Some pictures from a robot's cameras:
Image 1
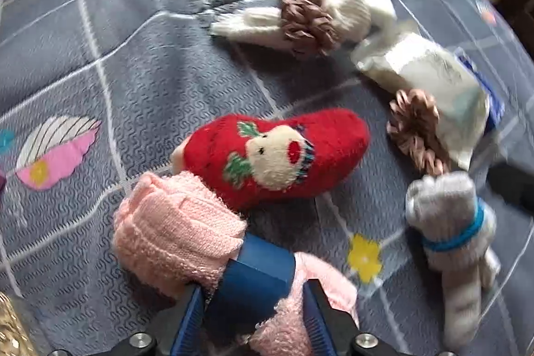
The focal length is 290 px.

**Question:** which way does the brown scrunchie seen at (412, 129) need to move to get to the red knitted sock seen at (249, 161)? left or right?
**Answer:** left

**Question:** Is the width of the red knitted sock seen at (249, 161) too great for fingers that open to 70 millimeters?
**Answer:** No

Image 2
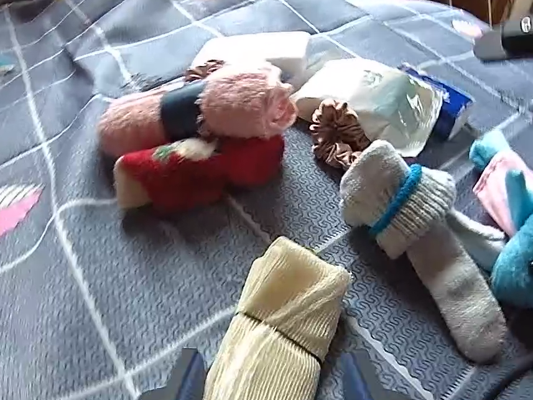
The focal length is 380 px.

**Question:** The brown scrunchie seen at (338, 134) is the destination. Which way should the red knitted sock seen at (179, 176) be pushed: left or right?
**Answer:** right

